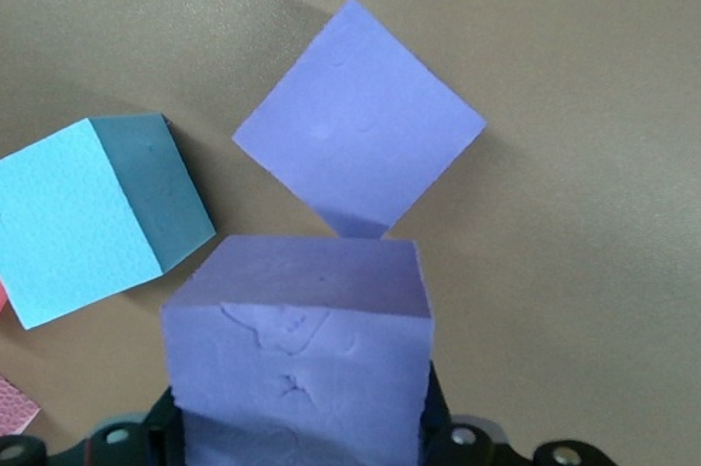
> Horizontally in the photo, is the path from the blue block seen at <80, 218> to the purple block seen at <359, 127> to the right or to the left? Format: JSON
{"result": "right"}
> Is the purple block seen at <359, 127> too wide to grasp if the fingers open to 0.03 metres? Format: JSON
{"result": true}
> Which way, up or down in the image, would the blue block seen at <80, 218> have to slide to end up at the purple block seen at <359, 127>? Format: JSON
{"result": "up"}
